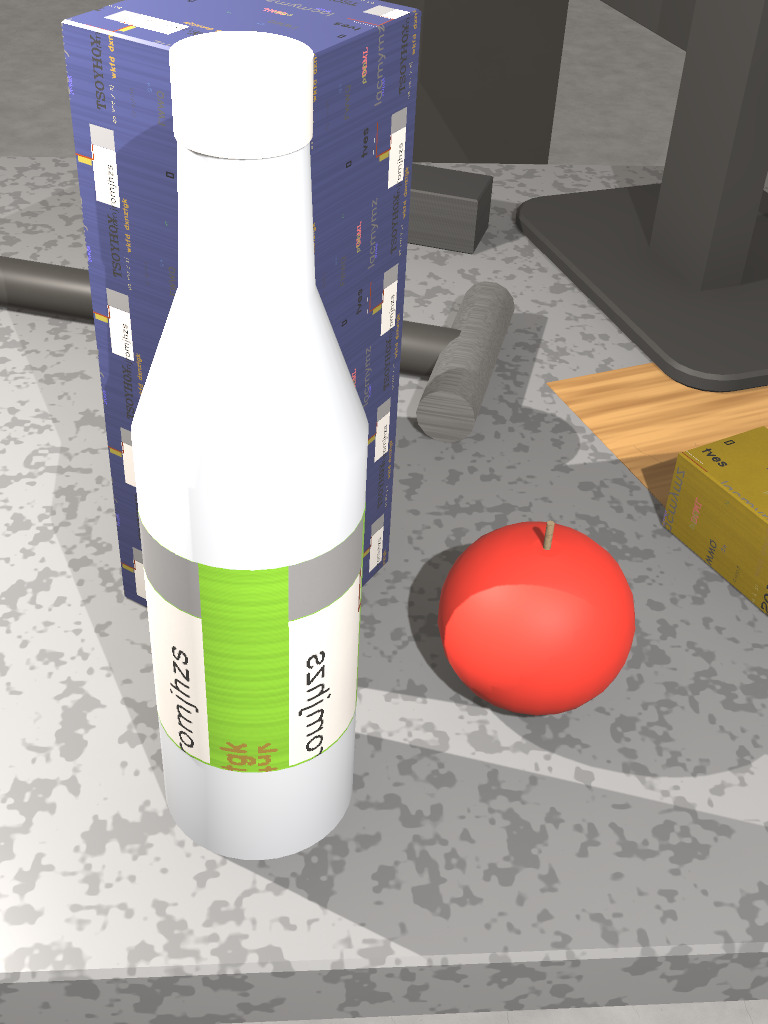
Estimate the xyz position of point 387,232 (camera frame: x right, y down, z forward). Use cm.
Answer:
(0.1, -8.9, 39.2)

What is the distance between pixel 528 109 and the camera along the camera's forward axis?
5.528ft

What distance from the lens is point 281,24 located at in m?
0.344

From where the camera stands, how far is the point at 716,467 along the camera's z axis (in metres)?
0.485

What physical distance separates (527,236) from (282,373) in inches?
18.65

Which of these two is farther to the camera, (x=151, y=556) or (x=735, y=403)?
(x=735, y=403)

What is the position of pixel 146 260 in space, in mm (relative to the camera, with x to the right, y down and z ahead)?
(-71, -75, 368)

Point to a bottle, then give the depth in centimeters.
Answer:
[250,471], 29.0 centimeters

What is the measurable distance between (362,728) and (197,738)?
0.085 m

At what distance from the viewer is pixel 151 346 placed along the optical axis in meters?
0.386

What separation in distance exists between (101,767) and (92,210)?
176mm

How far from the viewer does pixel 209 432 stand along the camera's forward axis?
28.8 centimetres

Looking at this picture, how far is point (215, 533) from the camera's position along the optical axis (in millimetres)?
299

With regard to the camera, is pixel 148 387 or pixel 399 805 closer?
pixel 148 387

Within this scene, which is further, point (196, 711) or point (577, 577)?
point (577, 577)

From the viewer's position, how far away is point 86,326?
24.68 inches

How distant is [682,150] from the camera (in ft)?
2.159

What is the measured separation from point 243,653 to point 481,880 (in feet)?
0.366
